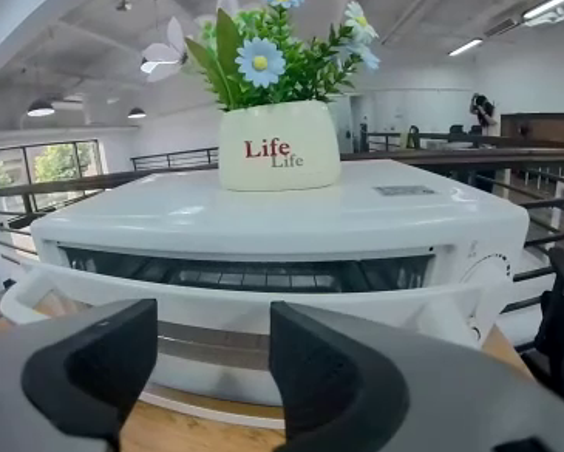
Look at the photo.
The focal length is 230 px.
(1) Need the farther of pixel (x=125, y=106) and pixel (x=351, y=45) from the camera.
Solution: Pixel (x=125, y=106)
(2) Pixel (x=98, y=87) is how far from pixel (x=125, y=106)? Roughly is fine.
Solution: 0.88 meters
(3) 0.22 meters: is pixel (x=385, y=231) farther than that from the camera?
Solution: No
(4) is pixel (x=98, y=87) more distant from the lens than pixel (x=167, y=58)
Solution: Yes
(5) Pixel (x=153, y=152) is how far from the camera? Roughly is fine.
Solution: 4.72 meters
